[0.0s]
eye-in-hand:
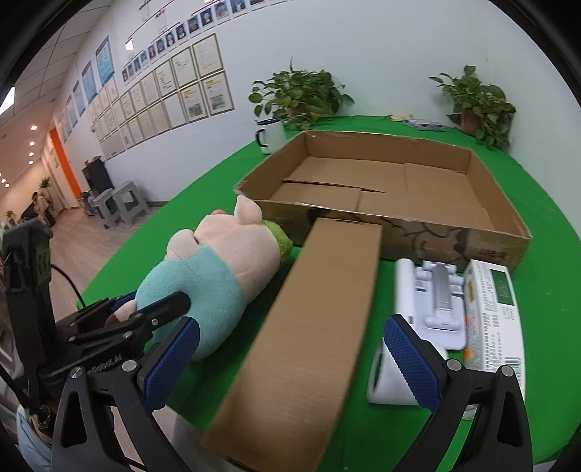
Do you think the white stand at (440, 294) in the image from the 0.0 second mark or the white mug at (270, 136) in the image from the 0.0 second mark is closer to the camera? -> the white stand
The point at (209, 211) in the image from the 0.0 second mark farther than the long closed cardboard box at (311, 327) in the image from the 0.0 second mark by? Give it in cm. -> 29.6 centimeters
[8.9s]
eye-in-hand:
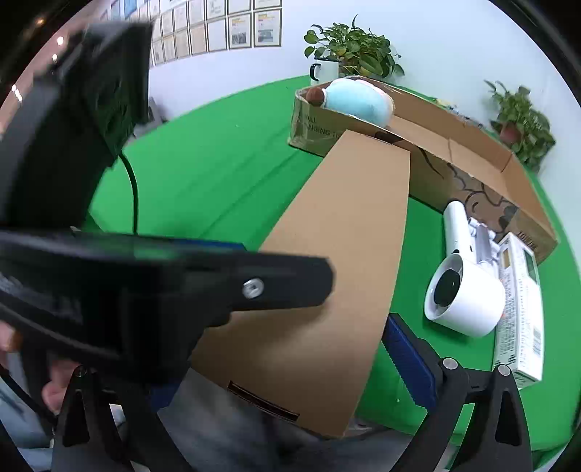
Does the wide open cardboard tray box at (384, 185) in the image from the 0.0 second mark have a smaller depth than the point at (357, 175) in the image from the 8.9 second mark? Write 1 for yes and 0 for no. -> 0
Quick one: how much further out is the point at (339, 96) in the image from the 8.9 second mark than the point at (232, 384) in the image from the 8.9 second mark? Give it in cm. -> 14.3 centimeters
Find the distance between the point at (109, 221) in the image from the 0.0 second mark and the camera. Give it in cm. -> 236.8 centimeters
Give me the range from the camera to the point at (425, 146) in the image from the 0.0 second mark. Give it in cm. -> 41.6 centimeters
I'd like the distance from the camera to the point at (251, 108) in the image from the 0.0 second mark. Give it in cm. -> 127.7 centimeters
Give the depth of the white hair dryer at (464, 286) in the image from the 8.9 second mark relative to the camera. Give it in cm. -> 11.8 centimeters
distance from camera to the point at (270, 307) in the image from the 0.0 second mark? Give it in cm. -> 25.9 centimeters
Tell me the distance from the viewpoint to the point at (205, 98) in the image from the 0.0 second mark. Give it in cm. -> 131.5 centimeters
